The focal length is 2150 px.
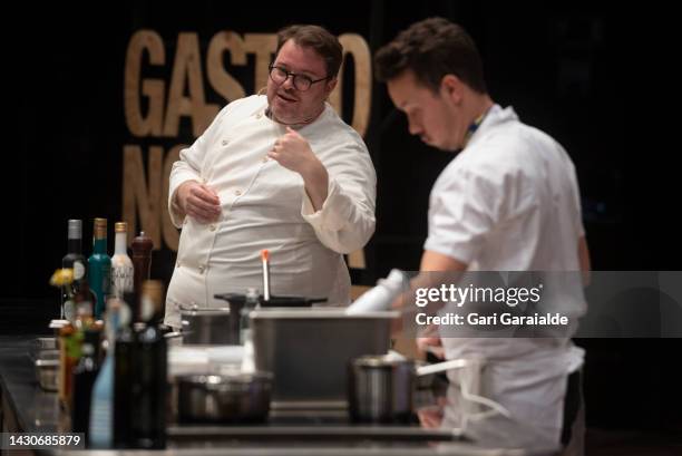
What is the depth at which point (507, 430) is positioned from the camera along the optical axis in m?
3.62

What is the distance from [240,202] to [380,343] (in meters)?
2.34

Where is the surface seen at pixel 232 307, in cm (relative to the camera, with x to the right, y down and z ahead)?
(-25, 18, 500)

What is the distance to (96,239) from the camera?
6.10 meters

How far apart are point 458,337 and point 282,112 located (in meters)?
1.93

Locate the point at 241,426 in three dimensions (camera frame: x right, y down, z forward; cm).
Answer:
(-16, 33, 355)

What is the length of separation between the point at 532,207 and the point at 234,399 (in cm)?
91

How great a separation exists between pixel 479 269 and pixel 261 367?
628 millimetres

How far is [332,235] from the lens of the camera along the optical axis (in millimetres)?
5844

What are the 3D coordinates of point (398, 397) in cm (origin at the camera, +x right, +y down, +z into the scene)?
(10, 29, 366)

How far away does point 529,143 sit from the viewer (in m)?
4.30

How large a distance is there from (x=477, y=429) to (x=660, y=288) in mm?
8215

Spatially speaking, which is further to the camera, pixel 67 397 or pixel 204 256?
pixel 204 256

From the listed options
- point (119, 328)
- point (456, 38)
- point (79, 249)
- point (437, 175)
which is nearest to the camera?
point (119, 328)

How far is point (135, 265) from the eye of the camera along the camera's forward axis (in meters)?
6.13

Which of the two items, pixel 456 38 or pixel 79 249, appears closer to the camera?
pixel 456 38

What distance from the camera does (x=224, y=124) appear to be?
6547mm

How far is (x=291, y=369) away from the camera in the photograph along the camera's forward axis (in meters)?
3.89

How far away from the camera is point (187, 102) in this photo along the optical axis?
11384mm

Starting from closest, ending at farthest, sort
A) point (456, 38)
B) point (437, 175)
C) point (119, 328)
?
1. point (119, 328)
2. point (456, 38)
3. point (437, 175)

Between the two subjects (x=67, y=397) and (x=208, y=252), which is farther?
(x=208, y=252)

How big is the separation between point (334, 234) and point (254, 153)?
54 cm

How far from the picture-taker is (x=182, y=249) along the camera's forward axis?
6.34 metres
